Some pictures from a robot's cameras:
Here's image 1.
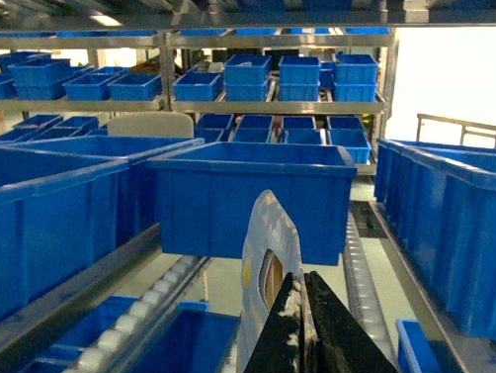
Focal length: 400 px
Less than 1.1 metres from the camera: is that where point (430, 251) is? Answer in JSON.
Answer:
{"answer": true}
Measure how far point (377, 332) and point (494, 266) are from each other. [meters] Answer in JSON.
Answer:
{"answer_m": 0.172}
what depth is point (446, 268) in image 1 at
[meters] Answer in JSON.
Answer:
{"answer_m": 0.462}
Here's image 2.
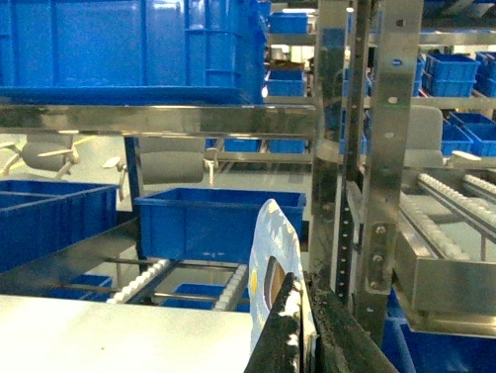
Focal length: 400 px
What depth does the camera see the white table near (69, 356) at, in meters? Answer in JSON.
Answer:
{"answer_m": 0.583}
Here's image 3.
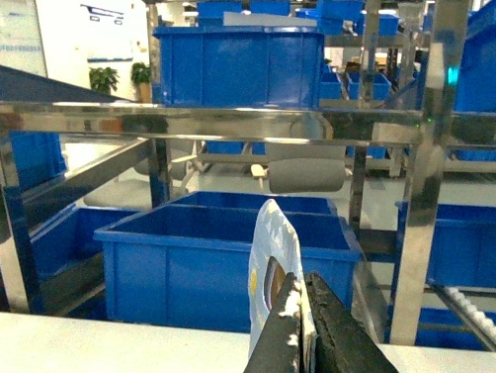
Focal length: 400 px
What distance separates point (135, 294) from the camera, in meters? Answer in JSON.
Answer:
{"answer_m": 0.727}
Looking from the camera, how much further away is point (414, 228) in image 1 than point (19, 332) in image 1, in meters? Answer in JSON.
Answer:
{"answer_m": 0.208}
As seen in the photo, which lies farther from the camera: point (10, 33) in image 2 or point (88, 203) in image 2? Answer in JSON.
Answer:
{"answer": "point (88, 203) in image 2"}
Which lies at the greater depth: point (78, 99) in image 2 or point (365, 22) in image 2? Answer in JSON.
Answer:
{"answer": "point (365, 22) in image 2"}
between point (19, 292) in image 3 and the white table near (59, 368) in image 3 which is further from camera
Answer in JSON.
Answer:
{"answer": "point (19, 292) in image 3"}
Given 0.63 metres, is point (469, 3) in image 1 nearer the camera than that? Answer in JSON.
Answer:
{"answer": false}
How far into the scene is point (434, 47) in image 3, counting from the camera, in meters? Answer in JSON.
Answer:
{"answer_m": 0.468}
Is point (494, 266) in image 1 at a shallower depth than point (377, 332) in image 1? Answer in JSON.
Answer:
{"answer": true}
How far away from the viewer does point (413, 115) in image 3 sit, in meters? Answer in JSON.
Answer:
{"answer_m": 0.494}
